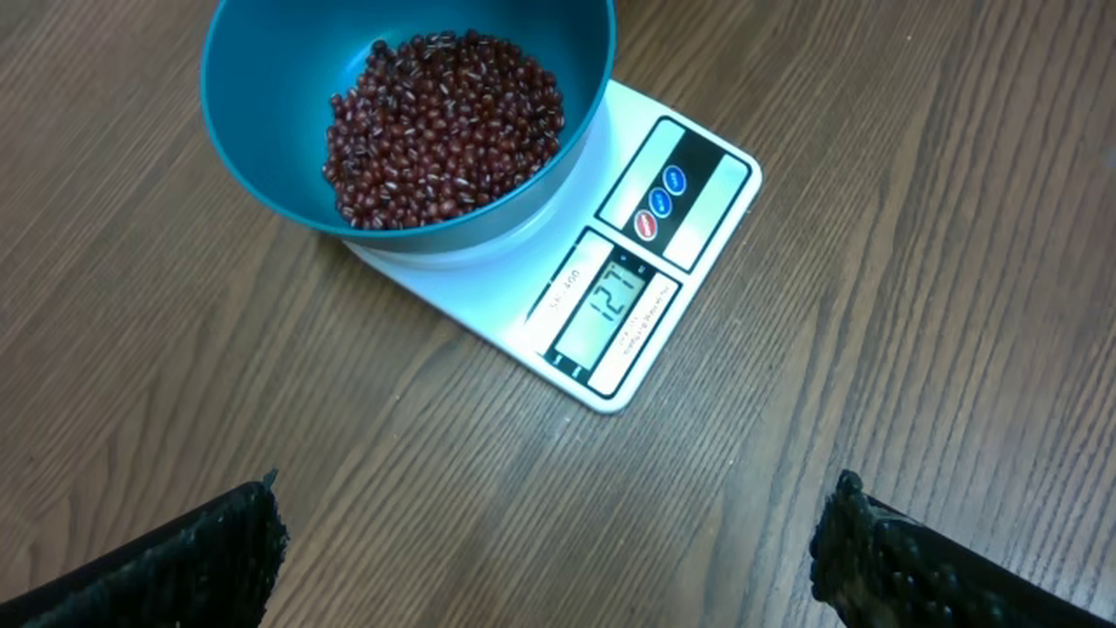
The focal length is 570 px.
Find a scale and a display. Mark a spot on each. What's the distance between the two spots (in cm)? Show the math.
Scale: pixel (571, 290), depth ≈ 27.7 cm
Display: pixel (614, 293), depth ≈ 27.6 cm
Gap across the image ≈ 2.1 cm
Depth gap = 27.7 - 27.6 = 0.1 cm
Straight-line distance = √(gap across the image² + depth gap²) = √(2.1² + 0.1²) = 2.1 cm
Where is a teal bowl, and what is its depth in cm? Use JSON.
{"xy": [288, 46], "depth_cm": 26.2}
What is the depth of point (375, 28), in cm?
28.9
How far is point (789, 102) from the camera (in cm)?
31.3
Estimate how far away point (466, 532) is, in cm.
26.9
